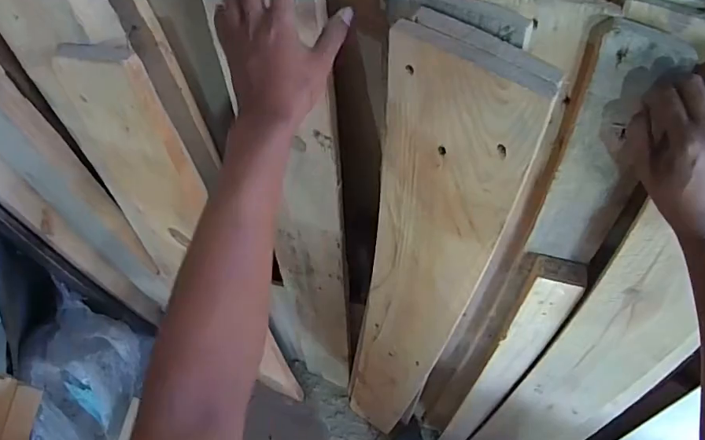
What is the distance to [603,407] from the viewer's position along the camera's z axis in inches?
26.78

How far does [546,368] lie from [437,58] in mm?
534

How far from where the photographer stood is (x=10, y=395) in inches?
26.47

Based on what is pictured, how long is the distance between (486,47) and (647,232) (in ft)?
0.796

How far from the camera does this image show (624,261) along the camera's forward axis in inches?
18.08

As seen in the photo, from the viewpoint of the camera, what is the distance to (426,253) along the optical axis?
563 millimetres

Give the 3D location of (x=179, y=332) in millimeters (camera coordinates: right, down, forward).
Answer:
(-116, 77, 313)

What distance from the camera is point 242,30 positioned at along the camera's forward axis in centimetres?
38.2

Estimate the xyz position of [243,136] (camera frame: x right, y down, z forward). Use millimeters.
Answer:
(-83, -64, 368)

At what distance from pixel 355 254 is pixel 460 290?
31.1cm

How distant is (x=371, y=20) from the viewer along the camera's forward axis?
48.8 cm

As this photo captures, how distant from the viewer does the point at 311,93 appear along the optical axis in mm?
389

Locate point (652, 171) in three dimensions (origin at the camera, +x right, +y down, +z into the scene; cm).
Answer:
(24.1, -3.8, 33.5)

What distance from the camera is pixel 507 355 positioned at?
71.2 centimetres

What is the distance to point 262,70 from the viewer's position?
1.220 feet
